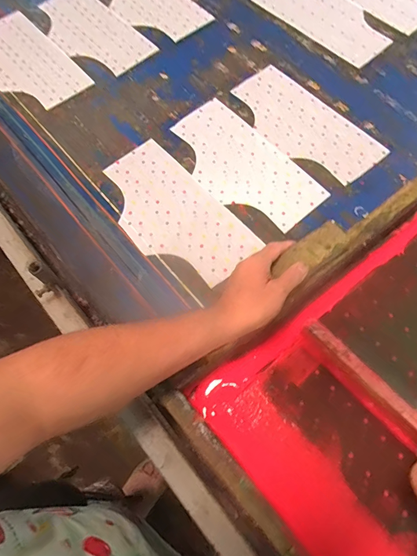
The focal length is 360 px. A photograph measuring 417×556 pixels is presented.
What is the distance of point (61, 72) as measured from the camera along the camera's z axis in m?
0.814

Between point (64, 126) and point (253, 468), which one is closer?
point (253, 468)

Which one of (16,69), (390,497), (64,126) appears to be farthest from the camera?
(16,69)

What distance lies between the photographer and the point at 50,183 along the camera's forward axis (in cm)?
69.6

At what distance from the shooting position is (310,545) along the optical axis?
0.429 m

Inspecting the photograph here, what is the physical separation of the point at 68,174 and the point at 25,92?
252 millimetres

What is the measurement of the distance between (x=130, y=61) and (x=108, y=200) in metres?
0.364

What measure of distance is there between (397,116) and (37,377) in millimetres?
758

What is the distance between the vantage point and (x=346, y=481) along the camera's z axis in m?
0.448

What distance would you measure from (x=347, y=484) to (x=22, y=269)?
58.4 centimetres

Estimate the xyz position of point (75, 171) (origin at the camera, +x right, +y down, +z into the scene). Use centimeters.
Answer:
(-24.4, -19.4, 69.4)

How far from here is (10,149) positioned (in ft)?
2.428

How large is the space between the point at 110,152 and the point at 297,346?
49.7cm

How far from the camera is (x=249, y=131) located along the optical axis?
2.314 ft

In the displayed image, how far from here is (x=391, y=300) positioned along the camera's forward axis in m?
0.545

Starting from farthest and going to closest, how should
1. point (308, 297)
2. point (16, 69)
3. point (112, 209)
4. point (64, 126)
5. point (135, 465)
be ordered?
point (135, 465)
point (16, 69)
point (64, 126)
point (112, 209)
point (308, 297)

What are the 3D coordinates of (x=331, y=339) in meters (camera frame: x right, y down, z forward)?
(0.143, 0.072, 0.415)

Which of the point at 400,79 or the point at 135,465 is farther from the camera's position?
the point at 135,465

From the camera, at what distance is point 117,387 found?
37.3 centimetres

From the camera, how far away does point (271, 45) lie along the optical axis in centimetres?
81.3

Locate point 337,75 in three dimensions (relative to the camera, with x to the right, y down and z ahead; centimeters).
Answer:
(26.8, -41.5, 76.9)

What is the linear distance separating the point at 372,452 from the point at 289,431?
0.109 meters

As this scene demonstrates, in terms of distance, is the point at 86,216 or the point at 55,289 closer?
the point at 55,289
